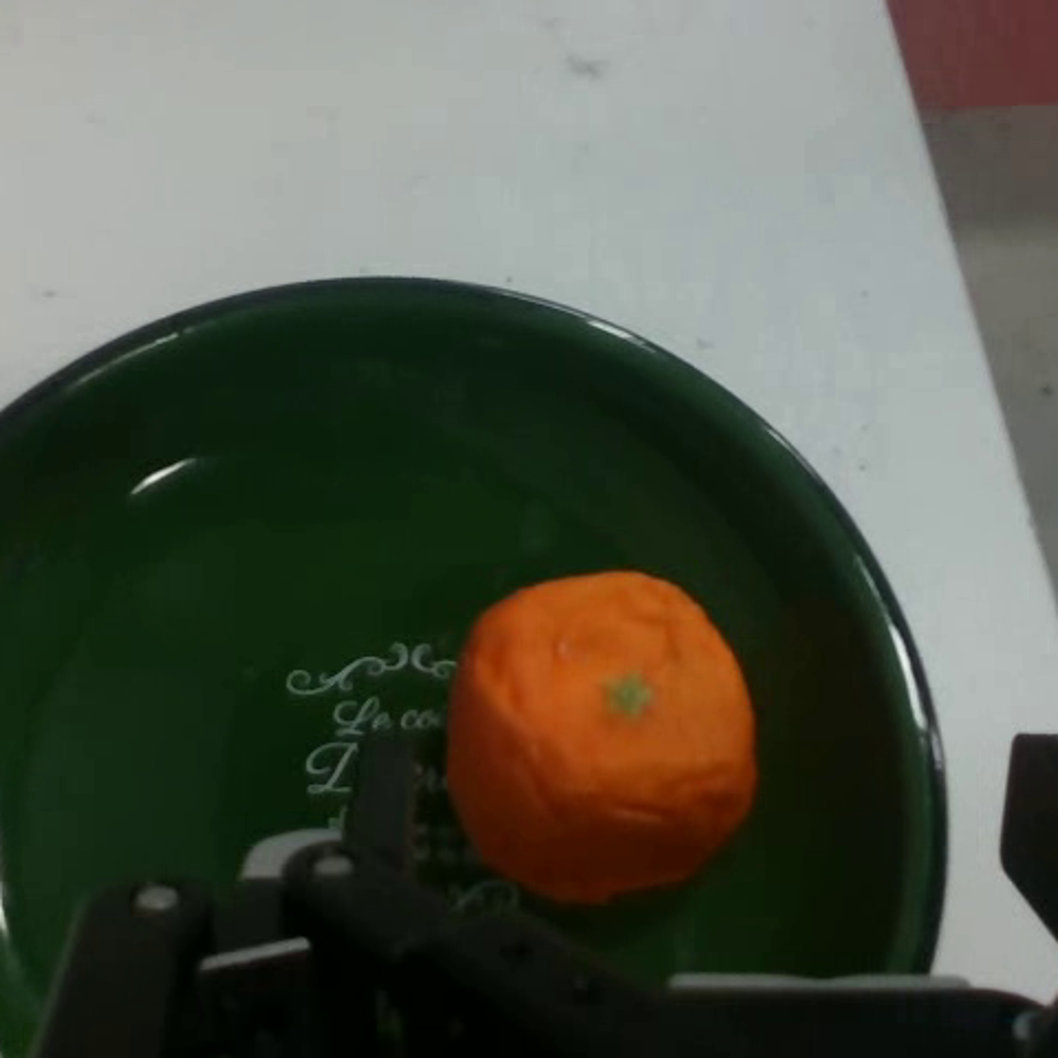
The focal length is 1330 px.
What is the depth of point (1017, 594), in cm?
30.3
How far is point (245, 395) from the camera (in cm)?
30.7
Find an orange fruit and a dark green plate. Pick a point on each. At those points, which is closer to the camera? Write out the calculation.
Orange fruit: at (605, 739), depth: about 23.9 cm
Dark green plate: at (67, 664), depth: about 28.9 cm
Compare the depths: 23.9 < 28.9
Closer: orange fruit
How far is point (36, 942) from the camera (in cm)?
26.6
